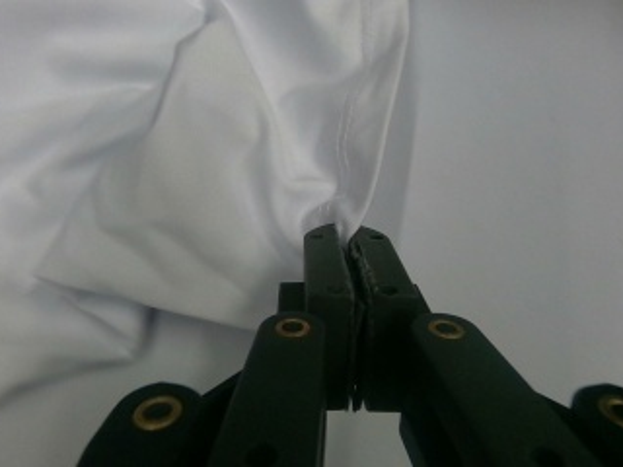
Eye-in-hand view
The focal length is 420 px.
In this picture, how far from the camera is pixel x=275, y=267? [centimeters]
I'd say 10.1 centimeters.
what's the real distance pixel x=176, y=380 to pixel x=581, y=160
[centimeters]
They're about 15.9 centimeters apart.
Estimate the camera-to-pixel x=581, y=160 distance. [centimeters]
Pixel x=581, y=160 sits about 15.9 centimeters away.
